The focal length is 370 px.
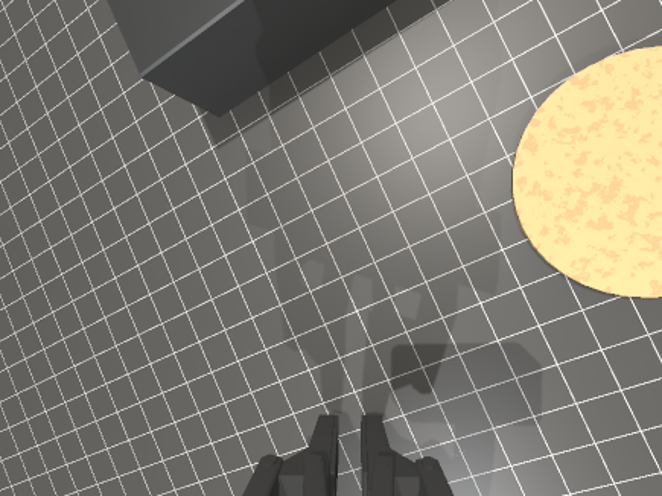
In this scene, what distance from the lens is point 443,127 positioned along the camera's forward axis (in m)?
0.148

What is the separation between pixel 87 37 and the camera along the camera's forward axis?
199mm

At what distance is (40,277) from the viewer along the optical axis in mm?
216

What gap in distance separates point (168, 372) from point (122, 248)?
0.223ft

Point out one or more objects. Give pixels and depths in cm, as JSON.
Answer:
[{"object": "coaster", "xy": [635, 172], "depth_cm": 12.6}]

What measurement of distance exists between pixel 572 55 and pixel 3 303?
312 millimetres

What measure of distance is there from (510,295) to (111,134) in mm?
206

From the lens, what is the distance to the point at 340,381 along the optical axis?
0.166m

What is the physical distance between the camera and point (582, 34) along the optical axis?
0.133 m

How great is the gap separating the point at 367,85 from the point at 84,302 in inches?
7.28

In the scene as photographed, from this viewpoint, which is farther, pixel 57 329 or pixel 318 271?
pixel 57 329

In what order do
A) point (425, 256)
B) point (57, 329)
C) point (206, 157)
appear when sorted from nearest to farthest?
point (425, 256) < point (206, 157) < point (57, 329)

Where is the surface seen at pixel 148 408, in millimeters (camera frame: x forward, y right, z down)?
(198, -95, 84)

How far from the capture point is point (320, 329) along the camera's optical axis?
0.549 ft

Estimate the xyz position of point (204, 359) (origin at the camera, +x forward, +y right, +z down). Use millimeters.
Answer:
(186, -62, 56)

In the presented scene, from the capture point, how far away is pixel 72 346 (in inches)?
8.31

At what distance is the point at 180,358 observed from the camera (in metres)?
0.190
